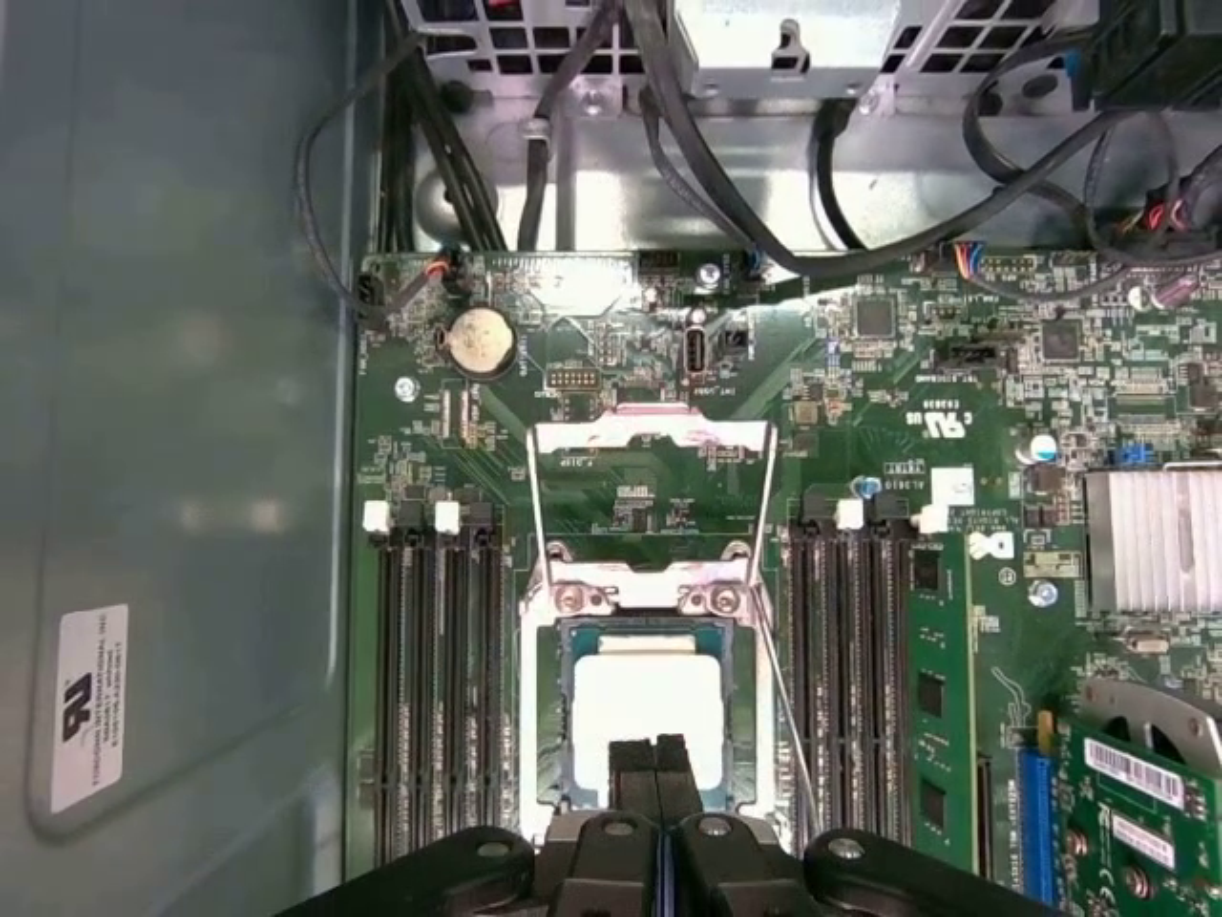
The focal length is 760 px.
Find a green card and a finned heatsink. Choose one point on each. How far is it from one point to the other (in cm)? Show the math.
Green card: at (1144, 805), depth ≈ 17.6 cm
Finned heatsink: at (1156, 539), depth ≈ 22.0 cm
Offset in the image plane ≈ 6.8 cm
Depth offset = 22.0 − 17.6 = 4.4 cm
Total distance = √(offset in the image plane² + depth offset²) = √(6.8² + 4.4²) = 8.1 cm
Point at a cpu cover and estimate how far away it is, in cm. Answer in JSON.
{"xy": [650, 419], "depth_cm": 23.3}
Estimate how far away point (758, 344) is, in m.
0.24
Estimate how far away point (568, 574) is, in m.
0.23
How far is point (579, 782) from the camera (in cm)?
21.8
